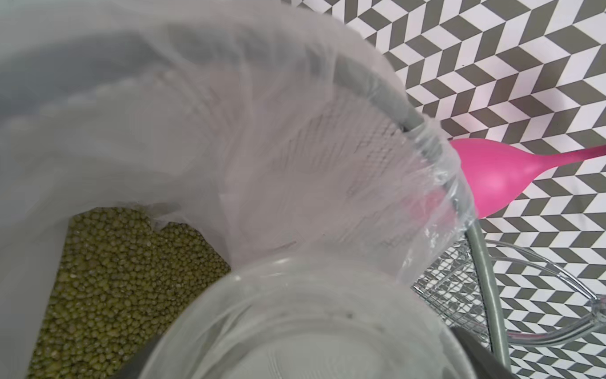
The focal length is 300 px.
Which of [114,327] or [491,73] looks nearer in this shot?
[114,327]

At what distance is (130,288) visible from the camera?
0.687ft

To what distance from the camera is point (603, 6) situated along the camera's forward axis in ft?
0.79

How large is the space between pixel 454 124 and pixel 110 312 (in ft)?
1.17

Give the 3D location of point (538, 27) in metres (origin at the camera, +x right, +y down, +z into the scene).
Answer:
(0.195, -0.127, 0.263)

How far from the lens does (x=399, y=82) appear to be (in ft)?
1.11

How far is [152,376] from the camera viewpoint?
7.0cm

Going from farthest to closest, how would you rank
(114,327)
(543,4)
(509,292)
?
1. (509,292)
2. (543,4)
3. (114,327)

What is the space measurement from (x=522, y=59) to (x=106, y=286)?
381mm

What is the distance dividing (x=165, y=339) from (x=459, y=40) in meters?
0.33

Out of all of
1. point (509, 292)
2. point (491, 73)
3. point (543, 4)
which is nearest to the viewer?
point (543, 4)

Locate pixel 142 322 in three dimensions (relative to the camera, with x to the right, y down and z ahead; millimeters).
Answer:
(-120, 92, 215)

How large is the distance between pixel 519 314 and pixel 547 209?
16.9 centimetres

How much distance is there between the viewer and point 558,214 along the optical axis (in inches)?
13.22

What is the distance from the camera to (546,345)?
42.9 centimetres

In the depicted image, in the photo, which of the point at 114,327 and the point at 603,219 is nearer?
the point at 114,327

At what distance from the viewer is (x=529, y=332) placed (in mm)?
431

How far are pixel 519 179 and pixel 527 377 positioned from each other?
15.84 inches

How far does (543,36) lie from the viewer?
0.27 meters

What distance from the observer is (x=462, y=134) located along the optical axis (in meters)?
0.34

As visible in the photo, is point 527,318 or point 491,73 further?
point 527,318

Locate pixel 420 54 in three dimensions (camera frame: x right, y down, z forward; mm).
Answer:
(119, -131, 315)

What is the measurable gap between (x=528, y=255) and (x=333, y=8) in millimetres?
347
